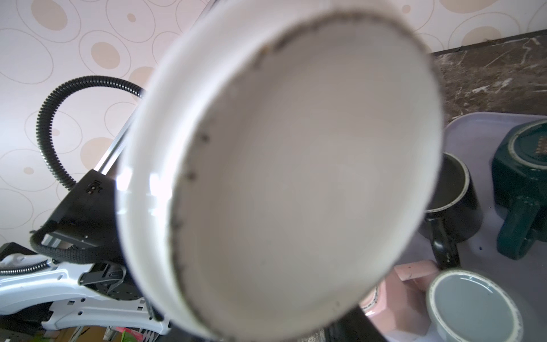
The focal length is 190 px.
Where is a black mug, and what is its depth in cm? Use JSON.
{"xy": [453, 220], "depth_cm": 21.0}
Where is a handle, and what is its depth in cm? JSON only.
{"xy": [443, 245], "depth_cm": 19.9}
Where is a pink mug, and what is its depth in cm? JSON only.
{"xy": [394, 308], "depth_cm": 19.0}
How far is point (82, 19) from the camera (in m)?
0.458
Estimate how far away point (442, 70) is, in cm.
39.1
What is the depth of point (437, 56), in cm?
41.8
